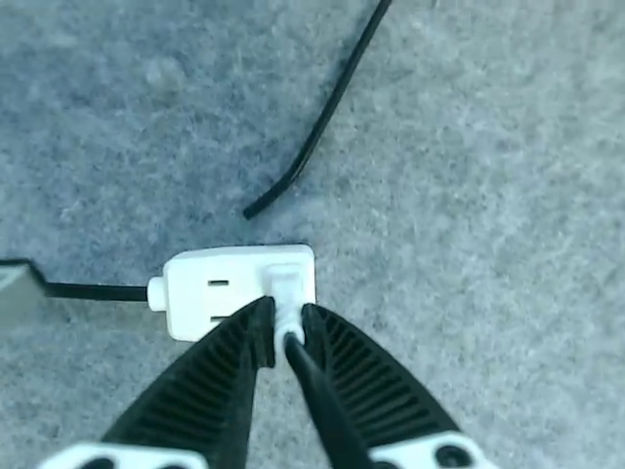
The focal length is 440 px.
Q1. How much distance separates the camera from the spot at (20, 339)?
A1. 17.8 centimetres.

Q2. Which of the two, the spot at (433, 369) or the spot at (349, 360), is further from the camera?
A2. The spot at (433, 369).

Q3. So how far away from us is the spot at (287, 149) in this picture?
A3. 16.4 centimetres.

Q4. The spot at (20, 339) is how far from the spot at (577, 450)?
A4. 22.3 centimetres.

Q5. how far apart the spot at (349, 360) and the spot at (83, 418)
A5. 13.5 centimetres.

